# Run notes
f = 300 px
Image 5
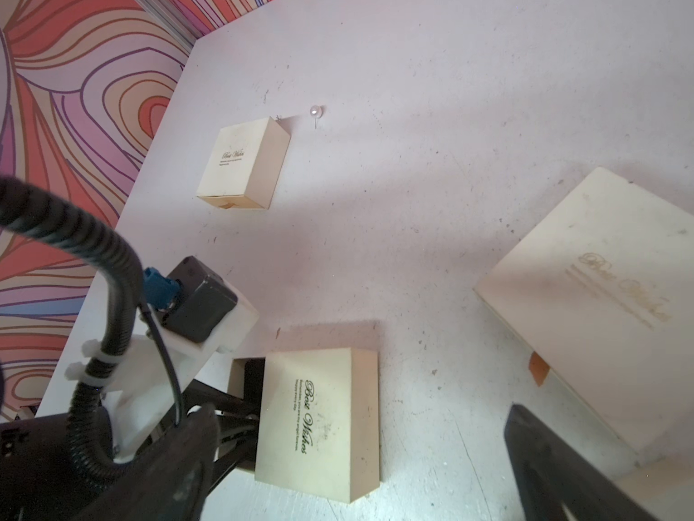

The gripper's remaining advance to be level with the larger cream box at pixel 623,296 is 5.7 cm.
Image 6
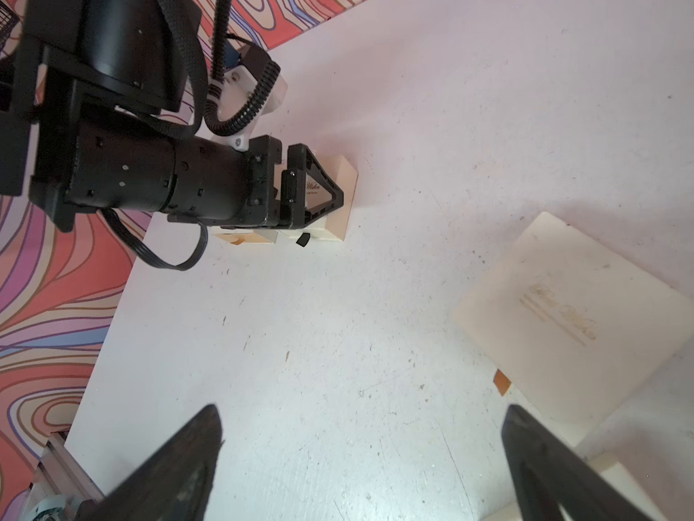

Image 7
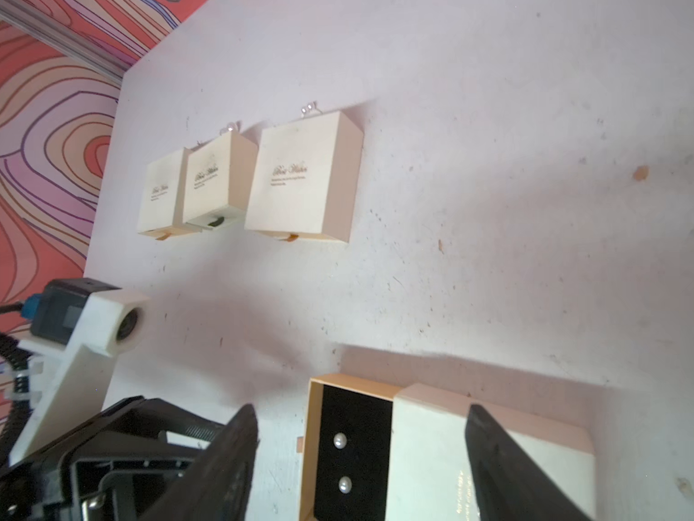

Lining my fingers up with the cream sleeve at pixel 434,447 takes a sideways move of 3.7 cm right.
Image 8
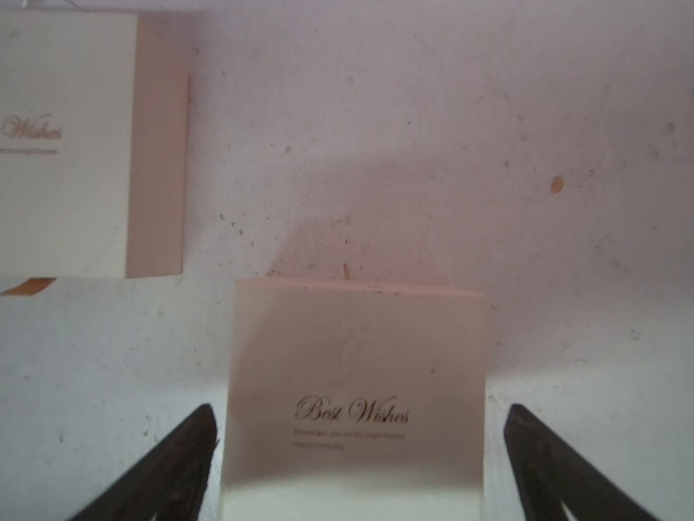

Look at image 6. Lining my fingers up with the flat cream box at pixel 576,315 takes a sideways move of 12.4 cm right.
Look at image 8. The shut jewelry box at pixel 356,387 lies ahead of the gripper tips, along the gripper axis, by 1.3 cm.
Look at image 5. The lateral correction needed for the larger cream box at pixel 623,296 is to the right.
